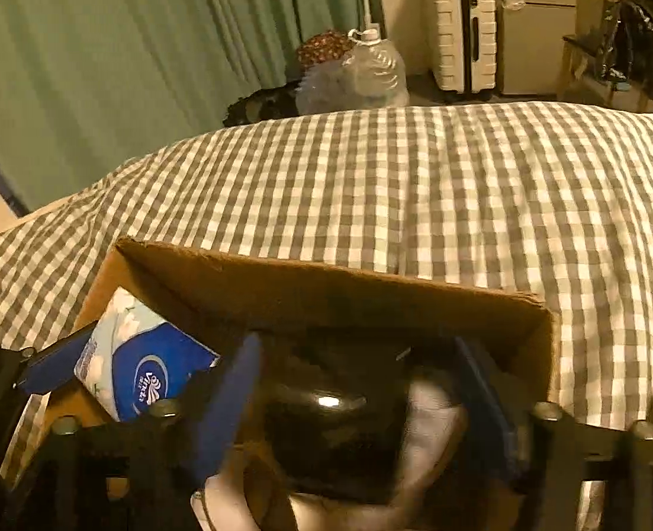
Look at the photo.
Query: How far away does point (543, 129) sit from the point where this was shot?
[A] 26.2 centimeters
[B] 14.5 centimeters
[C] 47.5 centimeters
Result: [A]
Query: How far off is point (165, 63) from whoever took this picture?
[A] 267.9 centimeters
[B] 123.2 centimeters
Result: [B]
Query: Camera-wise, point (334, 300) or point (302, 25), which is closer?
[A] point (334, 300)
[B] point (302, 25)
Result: [A]
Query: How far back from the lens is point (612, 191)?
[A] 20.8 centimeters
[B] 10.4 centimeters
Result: [A]
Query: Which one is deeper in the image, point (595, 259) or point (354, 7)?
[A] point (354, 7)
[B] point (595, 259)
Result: [A]
